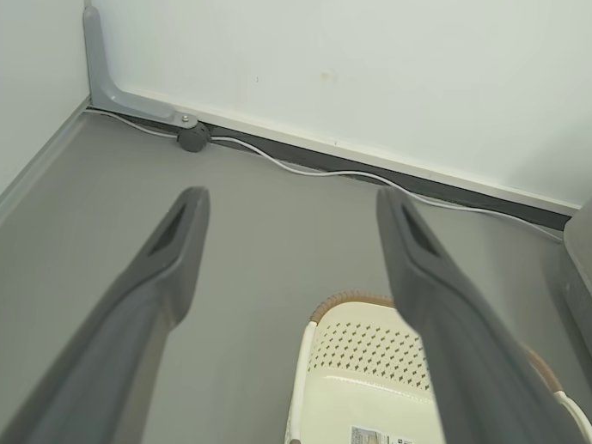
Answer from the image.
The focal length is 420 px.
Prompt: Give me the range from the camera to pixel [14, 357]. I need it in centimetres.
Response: 44.7 cm

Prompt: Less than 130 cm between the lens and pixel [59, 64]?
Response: Yes

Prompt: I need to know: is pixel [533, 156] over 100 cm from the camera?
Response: No

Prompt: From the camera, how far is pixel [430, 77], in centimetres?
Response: 64.2 cm

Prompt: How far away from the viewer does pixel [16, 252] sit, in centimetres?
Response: 52.2 cm

